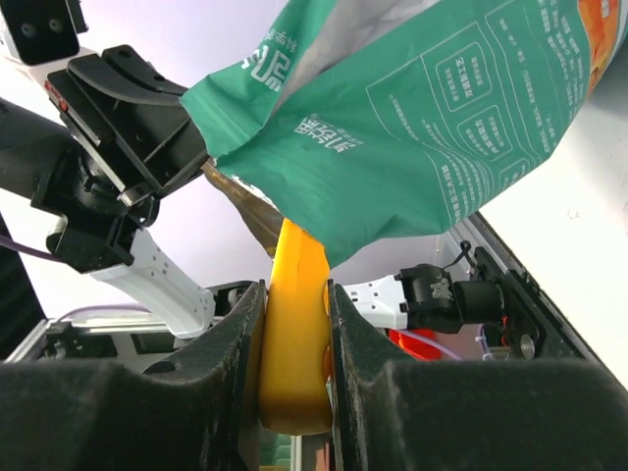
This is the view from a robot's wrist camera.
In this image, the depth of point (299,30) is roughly 201 mm.
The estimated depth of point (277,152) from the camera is 193 mm.
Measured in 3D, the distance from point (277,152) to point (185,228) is 664 mm.
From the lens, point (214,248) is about 834 mm away.
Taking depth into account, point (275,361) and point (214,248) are 754 mm apart.
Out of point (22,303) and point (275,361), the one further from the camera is point (22,303).
